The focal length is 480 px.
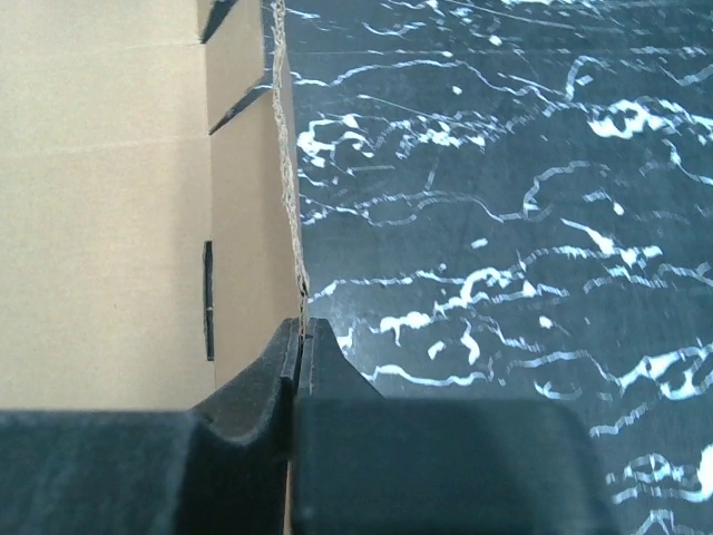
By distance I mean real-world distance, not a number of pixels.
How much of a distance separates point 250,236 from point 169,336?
6.8 centimetres

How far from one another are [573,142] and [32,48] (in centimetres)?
34.1

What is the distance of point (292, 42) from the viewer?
309mm

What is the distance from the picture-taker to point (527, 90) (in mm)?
323

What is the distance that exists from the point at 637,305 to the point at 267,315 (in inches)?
8.72

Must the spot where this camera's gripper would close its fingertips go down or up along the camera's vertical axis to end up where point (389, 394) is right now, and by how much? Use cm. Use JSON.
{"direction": "down", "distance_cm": 5.0}

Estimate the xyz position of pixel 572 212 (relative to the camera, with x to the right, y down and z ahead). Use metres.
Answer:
(0.133, -0.034, 0.307)

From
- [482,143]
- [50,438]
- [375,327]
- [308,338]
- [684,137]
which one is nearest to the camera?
[50,438]

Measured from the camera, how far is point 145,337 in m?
0.25

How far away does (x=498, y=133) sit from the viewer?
1.027 feet

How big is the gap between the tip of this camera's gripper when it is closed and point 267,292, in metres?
0.10

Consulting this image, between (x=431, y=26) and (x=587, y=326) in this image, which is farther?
(x=431, y=26)

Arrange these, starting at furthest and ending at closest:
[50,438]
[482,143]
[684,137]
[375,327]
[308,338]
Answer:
[684,137] → [482,143] → [375,327] → [308,338] → [50,438]

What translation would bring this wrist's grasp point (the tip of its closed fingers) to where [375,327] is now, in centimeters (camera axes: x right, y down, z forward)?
(2.7, 1.5, 12.6)

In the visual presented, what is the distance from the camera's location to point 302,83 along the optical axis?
0.994 ft

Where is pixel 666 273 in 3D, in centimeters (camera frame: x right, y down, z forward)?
(19.1, 0.4, 30.6)

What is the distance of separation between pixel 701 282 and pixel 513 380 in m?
0.14

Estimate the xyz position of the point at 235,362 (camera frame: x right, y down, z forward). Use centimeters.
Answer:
(-6.2, 4.9, 24.3)

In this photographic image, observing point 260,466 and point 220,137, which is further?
point 220,137

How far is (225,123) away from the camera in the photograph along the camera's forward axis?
281 mm

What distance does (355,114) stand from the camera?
303 mm

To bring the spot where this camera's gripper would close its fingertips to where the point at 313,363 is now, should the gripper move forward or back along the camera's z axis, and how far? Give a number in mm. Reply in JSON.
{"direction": "back", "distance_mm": 47}

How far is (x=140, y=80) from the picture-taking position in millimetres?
283

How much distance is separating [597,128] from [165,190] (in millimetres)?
276

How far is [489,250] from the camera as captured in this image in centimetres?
29.4

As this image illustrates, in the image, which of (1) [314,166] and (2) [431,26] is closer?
(1) [314,166]

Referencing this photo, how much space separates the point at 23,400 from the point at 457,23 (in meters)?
0.34
